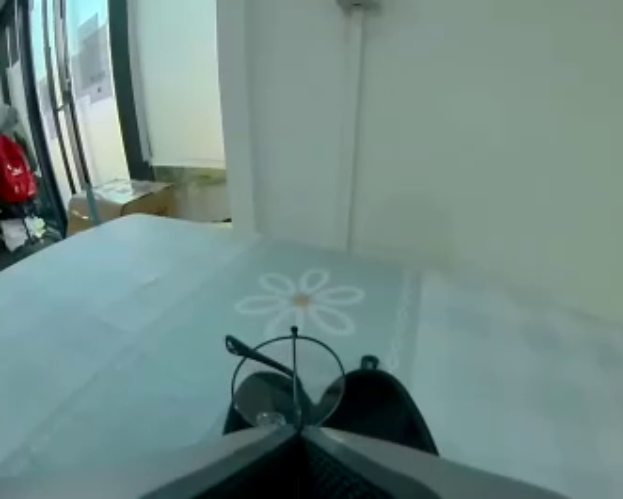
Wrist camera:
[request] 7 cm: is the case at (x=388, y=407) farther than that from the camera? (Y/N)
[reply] Y.
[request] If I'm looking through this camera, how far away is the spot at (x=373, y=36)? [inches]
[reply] About 20.8 in.
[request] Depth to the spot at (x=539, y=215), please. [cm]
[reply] About 50.0 cm.
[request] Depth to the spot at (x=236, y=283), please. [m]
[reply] About 0.379 m.
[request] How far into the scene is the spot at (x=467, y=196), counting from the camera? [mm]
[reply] About 564 mm.
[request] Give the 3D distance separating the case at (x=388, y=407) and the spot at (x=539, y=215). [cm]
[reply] About 55.8 cm.
